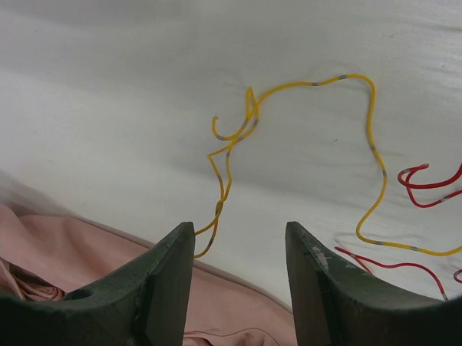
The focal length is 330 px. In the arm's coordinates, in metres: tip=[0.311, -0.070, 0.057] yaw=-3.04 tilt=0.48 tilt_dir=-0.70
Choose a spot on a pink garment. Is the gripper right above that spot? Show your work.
Pink garment: pixel (239, 329)
Going straight down, the gripper lands at: (267, 177)
Offset right in the picture ≈ -0.012 m
Offset up in the picture ≈ -0.120 m
Picture right, in the arm's axes = (cos(yaw), sin(yaw)) = (cos(-3.04), sin(-3.04)) = (-0.995, -0.101)
Picture up, in the arm's axes = (-sin(yaw), cos(yaw)) = (0.101, -0.995)
Move = offset right × picture right + offset up × picture up = -0.012 × (-0.995, -0.101) + (-0.120) × (0.101, -0.995) = (0.000, 0.121) m
Target = tip + move = (0.311, -0.070) + (0.000, 0.121) = (0.311, 0.051) m
Distance to move = √(0.000² + 0.121²) = 0.121 m
Lined up (within 0.02 m)? 0.121 ≥ 0.02, so no
